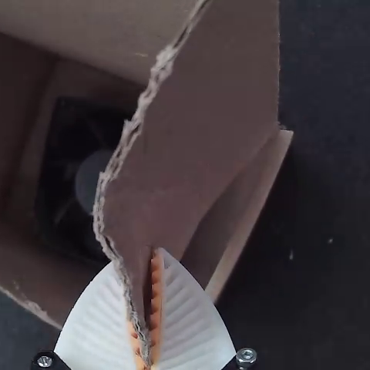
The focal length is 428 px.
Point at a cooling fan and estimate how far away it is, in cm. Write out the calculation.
Pixel: (75, 186)
Endpoints: (67, 255), (91, 100)
Apparent size = sqrt((91 - 67)^2 + (255 - 100)^2) = 157 px
Physical size ≈ 9.7 cm
Depth = focal length * physical size / apparent size = 428 * 9.7 / 157 = 26.4 cm
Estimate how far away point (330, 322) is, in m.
0.23
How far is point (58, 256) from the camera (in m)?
0.26
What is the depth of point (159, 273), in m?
0.13
